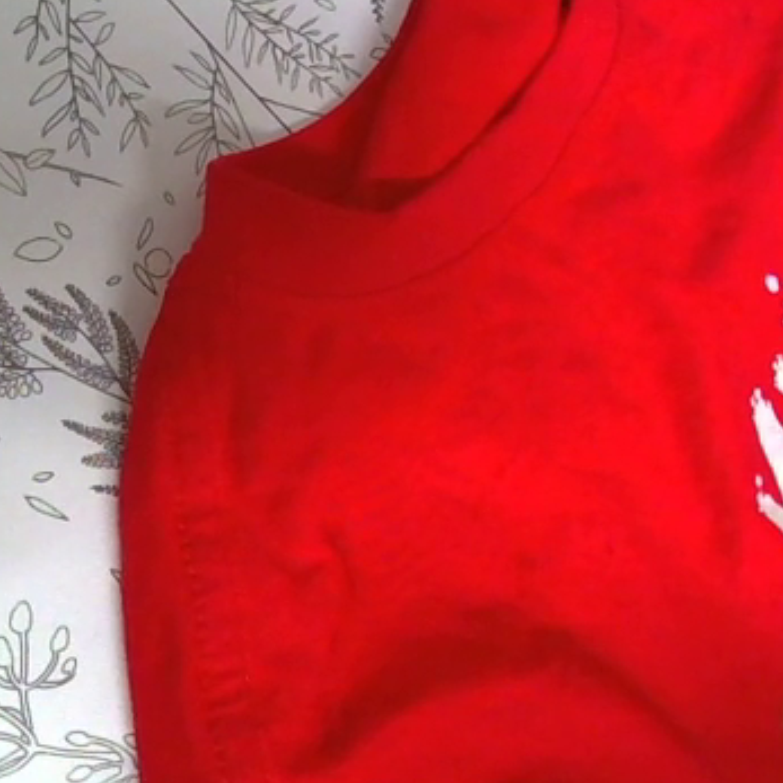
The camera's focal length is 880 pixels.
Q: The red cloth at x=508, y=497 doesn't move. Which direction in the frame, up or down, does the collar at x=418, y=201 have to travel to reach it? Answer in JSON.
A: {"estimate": "down"}
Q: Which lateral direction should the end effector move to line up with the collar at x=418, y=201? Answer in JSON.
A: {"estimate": "right"}
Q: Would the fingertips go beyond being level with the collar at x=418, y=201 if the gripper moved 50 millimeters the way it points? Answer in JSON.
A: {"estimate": false}
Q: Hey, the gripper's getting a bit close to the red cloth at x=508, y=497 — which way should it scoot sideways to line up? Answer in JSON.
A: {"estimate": "right"}
